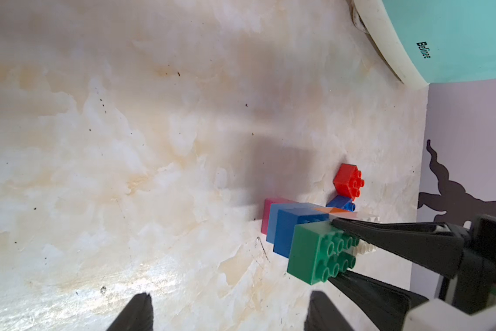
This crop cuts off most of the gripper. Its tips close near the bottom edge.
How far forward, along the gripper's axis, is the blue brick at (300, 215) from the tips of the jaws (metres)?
0.122 metres.

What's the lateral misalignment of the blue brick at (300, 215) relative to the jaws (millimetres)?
Right 59 millimetres.

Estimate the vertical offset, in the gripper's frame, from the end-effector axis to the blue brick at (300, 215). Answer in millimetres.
Down 63 millimetres.

